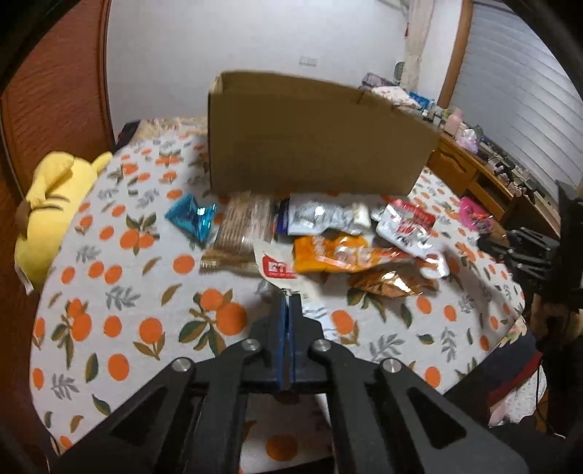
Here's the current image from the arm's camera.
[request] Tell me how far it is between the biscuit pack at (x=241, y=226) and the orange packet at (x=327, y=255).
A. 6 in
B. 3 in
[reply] B
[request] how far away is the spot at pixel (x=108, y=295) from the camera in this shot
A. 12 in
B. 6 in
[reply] B
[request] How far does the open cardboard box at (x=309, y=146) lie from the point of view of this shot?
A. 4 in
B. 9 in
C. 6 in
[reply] B
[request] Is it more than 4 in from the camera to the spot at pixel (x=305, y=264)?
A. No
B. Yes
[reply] B
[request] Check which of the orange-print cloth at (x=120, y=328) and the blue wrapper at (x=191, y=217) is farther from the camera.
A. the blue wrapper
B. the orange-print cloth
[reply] A
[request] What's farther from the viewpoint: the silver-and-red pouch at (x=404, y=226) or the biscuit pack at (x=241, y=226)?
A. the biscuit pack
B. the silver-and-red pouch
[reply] B
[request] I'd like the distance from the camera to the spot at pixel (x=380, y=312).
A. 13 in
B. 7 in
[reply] B
